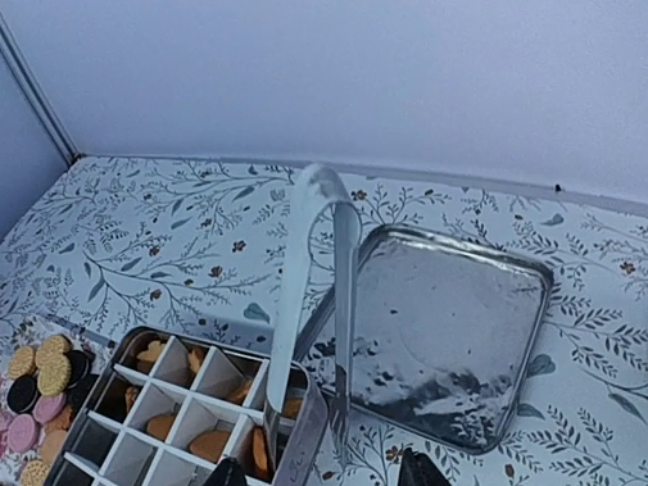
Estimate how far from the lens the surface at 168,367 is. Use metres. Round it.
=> 0.34
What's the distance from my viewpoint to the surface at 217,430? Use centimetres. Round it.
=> 31
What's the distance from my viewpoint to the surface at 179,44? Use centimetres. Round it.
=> 51
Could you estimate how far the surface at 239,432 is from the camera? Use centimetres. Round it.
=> 27
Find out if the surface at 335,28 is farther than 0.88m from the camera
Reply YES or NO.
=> NO
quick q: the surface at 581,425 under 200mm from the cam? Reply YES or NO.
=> NO
